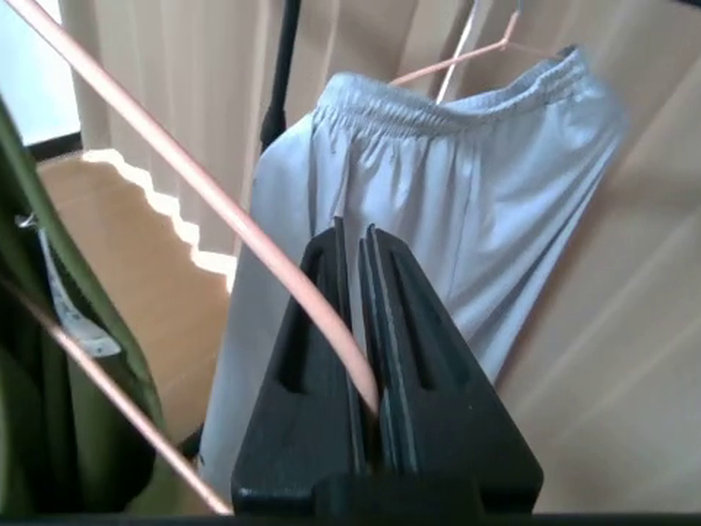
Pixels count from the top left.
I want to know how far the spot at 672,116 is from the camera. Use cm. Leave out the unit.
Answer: 58.7
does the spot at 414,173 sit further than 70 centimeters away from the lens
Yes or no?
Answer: no
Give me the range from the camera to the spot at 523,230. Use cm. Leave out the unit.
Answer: 57.3
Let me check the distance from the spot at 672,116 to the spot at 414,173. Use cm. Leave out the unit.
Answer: 36.6
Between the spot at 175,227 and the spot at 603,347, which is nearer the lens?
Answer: spot at 603,347
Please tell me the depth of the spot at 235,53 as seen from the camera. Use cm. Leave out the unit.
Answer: 89.5
